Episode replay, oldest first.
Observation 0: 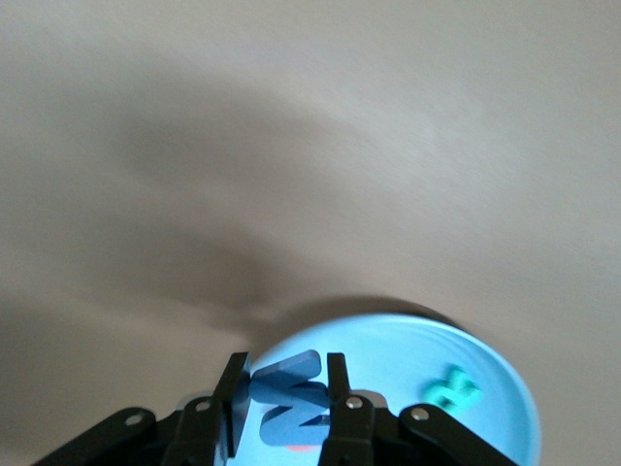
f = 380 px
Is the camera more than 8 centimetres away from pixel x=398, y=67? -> yes
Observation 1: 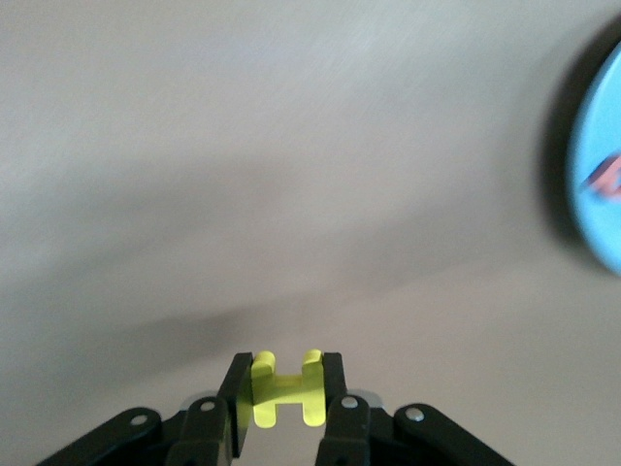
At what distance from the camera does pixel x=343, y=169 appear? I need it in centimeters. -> Looks like 23.1 centimetres.
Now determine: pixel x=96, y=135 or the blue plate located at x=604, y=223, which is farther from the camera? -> Probably the blue plate located at x=604, y=223.
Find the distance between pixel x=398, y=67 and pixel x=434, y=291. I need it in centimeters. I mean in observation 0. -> I'd say 13.1 centimetres.
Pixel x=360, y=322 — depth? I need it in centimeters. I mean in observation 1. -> Pixel x=360, y=322 sits about 26.4 centimetres away.
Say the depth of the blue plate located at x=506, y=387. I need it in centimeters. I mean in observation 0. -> Estimated at 23.2 centimetres.
